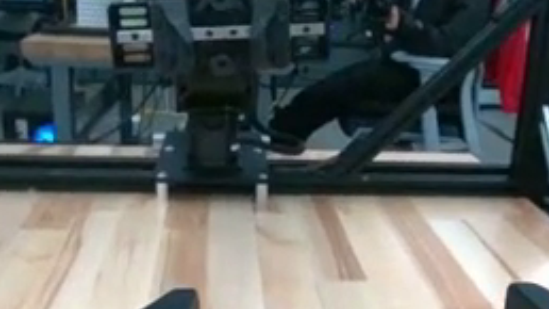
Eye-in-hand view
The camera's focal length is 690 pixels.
Pixel column 209, row 145 sits 759 mm from the camera.
Measured from the camera, pixel column 341, row 107 sits behind pixel column 496, row 26 by 1638 mm.
Looking at pixel column 530, row 3 and pixel column 462, row 267, the camera sits closer to pixel column 462, row 267.
A straight line from pixel column 496, row 26 to pixel column 462, row 267 would be 290 mm long.
Pixel column 264, row 188 appears at a camera distance of 739 mm.
The z-distance from the camera to pixel column 205, row 177 is 735 mm.
The vector from pixel column 264, row 188 to pixel column 205, row 177 has a length of 64 mm.
